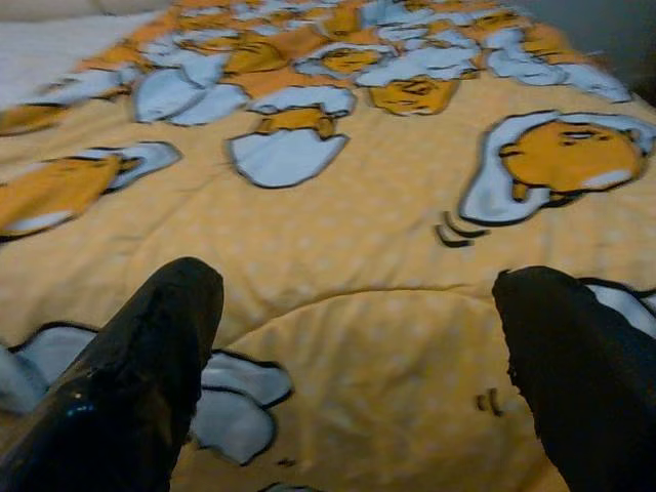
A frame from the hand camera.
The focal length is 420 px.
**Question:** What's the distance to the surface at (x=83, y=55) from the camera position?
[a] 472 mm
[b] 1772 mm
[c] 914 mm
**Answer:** c

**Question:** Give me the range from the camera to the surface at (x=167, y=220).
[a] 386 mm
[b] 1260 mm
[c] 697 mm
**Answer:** a

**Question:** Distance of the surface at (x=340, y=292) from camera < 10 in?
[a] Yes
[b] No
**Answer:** b

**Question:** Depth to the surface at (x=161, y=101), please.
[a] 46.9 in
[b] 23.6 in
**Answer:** b

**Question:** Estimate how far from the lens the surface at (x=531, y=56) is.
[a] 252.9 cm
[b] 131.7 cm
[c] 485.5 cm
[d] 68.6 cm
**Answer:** d

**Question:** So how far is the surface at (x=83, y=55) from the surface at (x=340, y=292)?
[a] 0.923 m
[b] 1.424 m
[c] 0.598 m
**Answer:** a

